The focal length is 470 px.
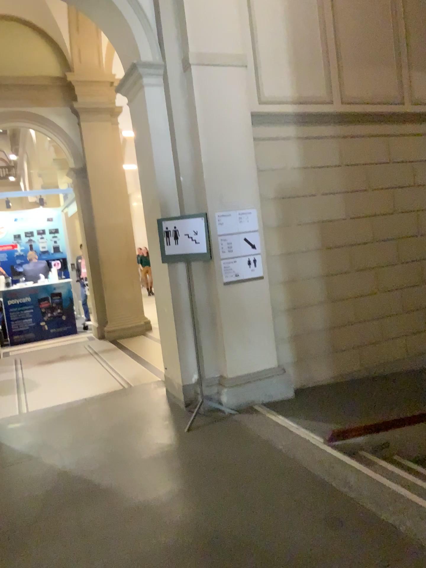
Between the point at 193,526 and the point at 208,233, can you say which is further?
the point at 208,233

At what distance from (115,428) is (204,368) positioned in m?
0.96

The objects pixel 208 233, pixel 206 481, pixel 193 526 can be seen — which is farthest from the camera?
pixel 208 233

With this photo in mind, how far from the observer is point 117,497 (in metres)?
3.03

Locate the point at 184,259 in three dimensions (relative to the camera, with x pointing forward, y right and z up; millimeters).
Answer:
(4289, -269, 206)

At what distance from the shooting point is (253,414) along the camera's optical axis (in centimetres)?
416

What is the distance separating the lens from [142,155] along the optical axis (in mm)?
4535

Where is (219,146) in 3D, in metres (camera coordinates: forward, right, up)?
(4.31, 0.05, 1.24)

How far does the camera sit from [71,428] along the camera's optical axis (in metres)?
4.35

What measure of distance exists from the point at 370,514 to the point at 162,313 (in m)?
2.77

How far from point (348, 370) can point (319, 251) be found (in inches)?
50.8

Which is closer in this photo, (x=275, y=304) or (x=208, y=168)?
(x=208, y=168)

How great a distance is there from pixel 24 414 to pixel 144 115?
10.6 feet

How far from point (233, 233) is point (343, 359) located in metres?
1.82

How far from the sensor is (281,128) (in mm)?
4746

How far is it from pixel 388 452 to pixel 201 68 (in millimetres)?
3552

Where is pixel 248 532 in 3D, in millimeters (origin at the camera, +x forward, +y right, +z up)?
(2512, 184, -1326)

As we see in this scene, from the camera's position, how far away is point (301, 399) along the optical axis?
14.7 ft

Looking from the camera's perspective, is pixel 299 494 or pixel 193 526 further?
pixel 299 494

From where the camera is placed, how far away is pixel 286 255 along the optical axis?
4805 millimetres

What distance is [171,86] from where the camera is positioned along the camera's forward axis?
4.34m

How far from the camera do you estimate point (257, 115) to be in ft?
15.2

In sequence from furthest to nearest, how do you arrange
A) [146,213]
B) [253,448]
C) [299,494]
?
1. [146,213]
2. [253,448]
3. [299,494]
